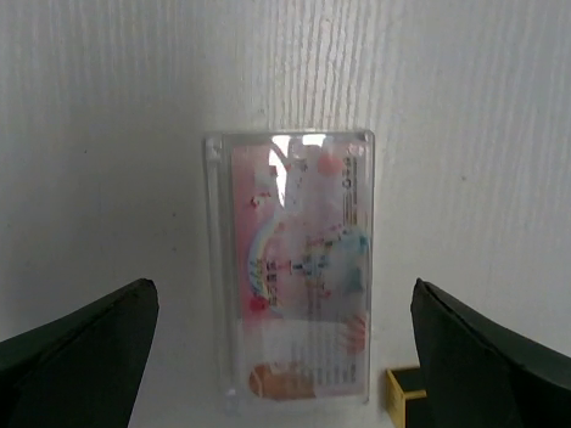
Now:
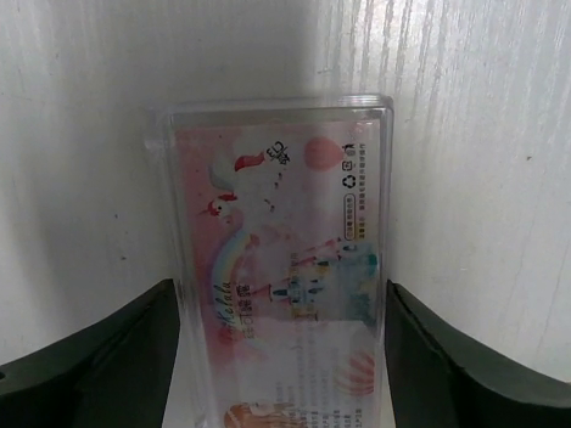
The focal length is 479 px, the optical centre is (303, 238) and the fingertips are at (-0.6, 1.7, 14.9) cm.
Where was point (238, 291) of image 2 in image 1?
[267, 266]
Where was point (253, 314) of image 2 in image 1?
[277, 285]
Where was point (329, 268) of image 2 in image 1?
[332, 247]
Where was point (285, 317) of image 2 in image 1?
[300, 287]
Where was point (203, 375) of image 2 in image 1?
[234, 340]
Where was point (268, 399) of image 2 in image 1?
[284, 359]
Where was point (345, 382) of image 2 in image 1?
[343, 341]
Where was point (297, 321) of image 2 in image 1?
[309, 290]
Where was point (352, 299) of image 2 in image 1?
[348, 272]
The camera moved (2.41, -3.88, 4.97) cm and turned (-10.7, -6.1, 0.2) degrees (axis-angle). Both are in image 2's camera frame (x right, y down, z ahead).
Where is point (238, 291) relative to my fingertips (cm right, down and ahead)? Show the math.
Same point in image 1: (267, 266)
Lens distortion: small
Without the rotation = (267, 266) rotated by (10.7, 6.1, -0.2) degrees = (318, 176)
Parallax in y = 176 − 291 = -115 px
Pixels from centre = 176 − 238 = -62 px
Depth = (focal length × move down − pixels from centre × move ahead) / parallax = (479 × (-3.88) − (-62) × 4.97) / (-115) = (-1858.52 − (-308.14)) / (-115) = -1550.38 / (-115) = 13.5 cm
Right of the camera = (x − centre x) × depth / focal length = (238 − 303) × 13.5 / 479 = -1.8 cm
Down from the camera = (y − centre y) × depth / focal length = (291 − 238) × 13.5 / 479 = 1.5 cm
From the fingertips = (right, down, depth) − fingertips = (-1.8, 1.5, 13.5) − (-0.6, 1.7, 14.9) = (-1.2, -0.2, -1.4) cm
Is that point where the fingertips would close? maybe
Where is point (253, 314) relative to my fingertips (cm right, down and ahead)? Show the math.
Same point in image 1: (277, 285)
Lens distortion: small
Without the rotation = (277, 285) rotated by (10.7, 6.1, -0.2) degrees = (328, 195)
Parallax in y = 195 − 314 = -119 px
Pixels from centre = 195 − 238 = -43 px
Depth = (focal length × move down − pixels from centre × move ahead) / parallax = (479 × (-3.88) − (-43) × 4.97) / (-119) = (-1858.52 − (-213.71)) / (-119) = -1644.81 / (-119) = 13.8 cm
Right of the camera = (x − centre x) × depth / focal length = (253 − 303) × 13.8 / 479 = -1.4 cm
Down from the camera = (y − centre y) × depth / focal length = (314 − 238) × 13.8 / 479 = 2.2 cm
From the fingertips = (right, down, depth) − fingertips = (-1.4, 2.2, 13.8) − (-0.6, 1.7, 14.9) = (-0.8, 0.5, -1.1) cm
Is that point where the fingertips would close? yes
